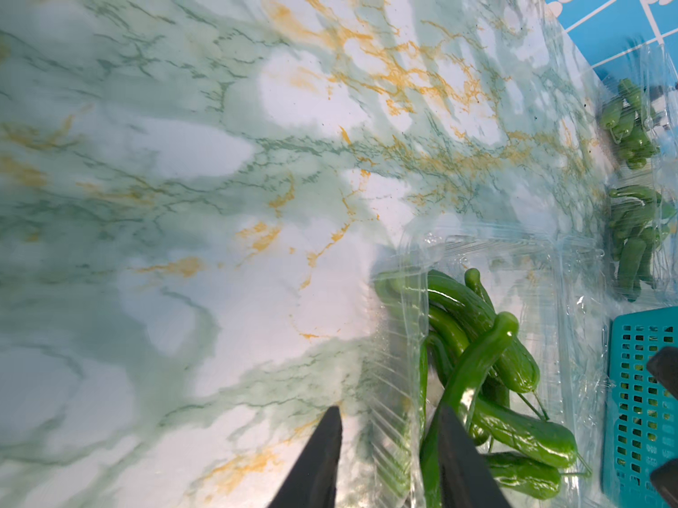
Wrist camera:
To center on the curved pepper @ (544, 441), the arm must translate right.
The distance separating the teal basket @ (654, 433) from the fingertips is 0.38 m.
The axial distance from the jaws to the curved pepper @ (544, 441) is 0.04 m.
The gripper's vertical error to the curved pepper @ (544, 441), expressed in its own frame, is 0.07 m down.
